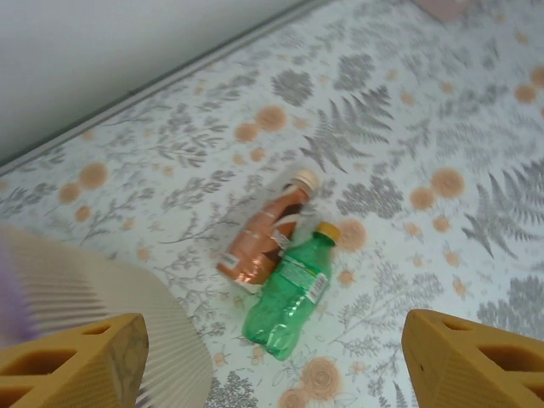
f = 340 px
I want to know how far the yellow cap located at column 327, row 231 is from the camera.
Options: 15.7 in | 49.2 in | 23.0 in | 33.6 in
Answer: 15.7 in
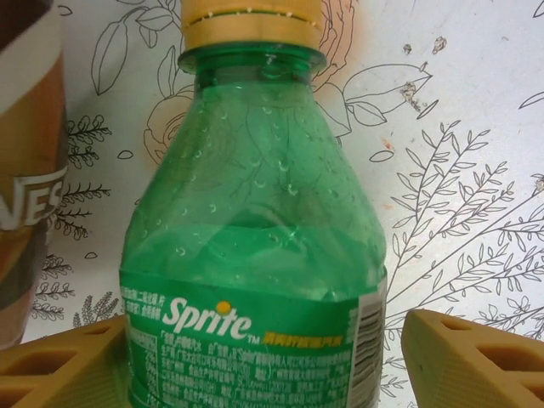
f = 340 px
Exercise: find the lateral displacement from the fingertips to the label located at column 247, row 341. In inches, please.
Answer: 0.2 in left.
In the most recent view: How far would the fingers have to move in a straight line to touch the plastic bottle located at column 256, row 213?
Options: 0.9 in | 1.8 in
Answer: 1.8 in
